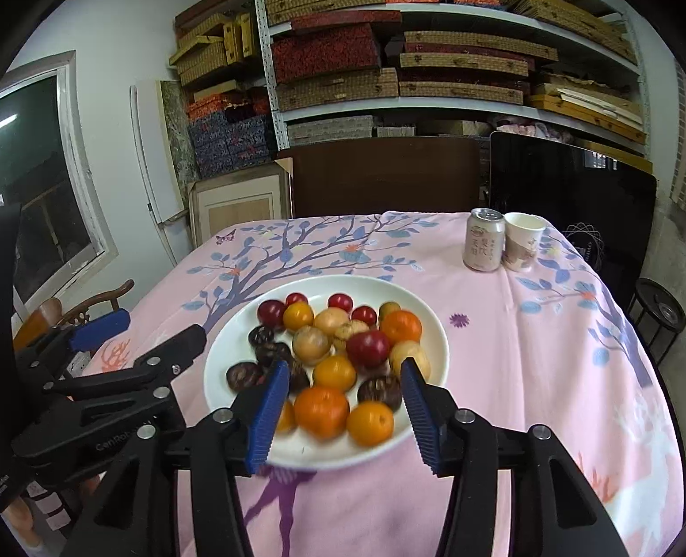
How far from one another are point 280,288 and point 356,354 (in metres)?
0.168

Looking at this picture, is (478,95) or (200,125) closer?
(478,95)

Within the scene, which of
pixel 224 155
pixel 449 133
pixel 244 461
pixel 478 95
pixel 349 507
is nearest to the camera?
pixel 244 461

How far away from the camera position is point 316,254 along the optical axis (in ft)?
1.656

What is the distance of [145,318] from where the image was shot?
1.293ft

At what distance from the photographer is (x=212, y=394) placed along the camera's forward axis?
0.755 ft

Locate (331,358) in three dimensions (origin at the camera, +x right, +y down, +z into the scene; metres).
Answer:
(-0.011, 0.074, 0.246)

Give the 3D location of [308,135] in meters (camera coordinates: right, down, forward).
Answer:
(-0.159, -0.668, 1.136)

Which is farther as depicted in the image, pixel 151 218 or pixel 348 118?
pixel 151 218

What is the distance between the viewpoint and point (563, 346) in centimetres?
23.6

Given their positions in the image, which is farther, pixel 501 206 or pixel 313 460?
pixel 501 206

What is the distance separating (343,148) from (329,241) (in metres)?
0.731

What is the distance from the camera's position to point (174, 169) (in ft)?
4.058

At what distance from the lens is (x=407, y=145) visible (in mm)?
1011

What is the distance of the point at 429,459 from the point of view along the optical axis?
2.65 inches

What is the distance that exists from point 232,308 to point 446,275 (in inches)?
13.25

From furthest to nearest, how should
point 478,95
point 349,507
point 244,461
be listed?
point 478,95 > point 349,507 > point 244,461

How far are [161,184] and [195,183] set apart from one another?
8.17 inches

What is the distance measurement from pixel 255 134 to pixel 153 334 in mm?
1202

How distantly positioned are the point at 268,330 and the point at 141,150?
136.8cm

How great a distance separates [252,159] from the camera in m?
1.288

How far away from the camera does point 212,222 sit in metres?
1.330

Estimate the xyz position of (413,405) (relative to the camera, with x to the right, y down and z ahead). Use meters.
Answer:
(0.028, 0.050, 0.096)
